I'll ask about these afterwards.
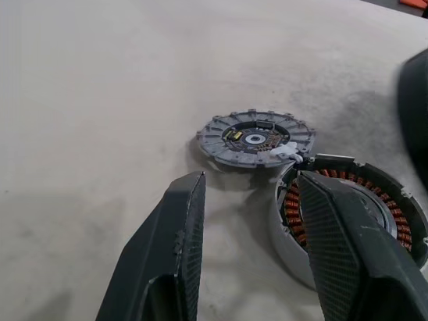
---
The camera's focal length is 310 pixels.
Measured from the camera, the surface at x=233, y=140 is 229 millimetres away.
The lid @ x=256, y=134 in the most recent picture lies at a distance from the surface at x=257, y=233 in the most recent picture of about 81 millimetres.
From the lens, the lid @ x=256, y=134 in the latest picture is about 236 millimetres away.
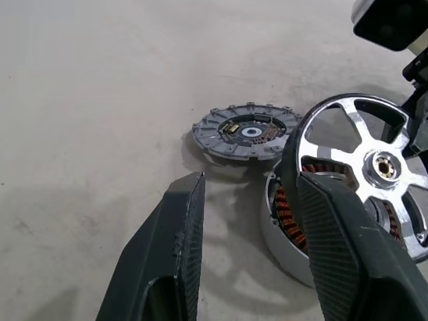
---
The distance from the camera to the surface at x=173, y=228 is 71 millimetres.
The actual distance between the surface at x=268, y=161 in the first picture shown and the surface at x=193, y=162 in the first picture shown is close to 55 millimetres.
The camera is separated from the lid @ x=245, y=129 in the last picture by 227 millimetres.
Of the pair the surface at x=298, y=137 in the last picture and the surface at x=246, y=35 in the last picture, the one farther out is the surface at x=246, y=35 in the last picture.
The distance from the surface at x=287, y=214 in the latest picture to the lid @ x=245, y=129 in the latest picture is 88 millimetres.
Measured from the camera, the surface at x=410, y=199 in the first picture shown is 168 millimetres away.
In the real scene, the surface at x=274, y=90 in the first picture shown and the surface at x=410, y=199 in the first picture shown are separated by 175 millimetres, point to point.
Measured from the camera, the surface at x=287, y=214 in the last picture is 156 millimetres away.
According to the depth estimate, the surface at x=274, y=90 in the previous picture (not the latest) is 309 millimetres from the camera.
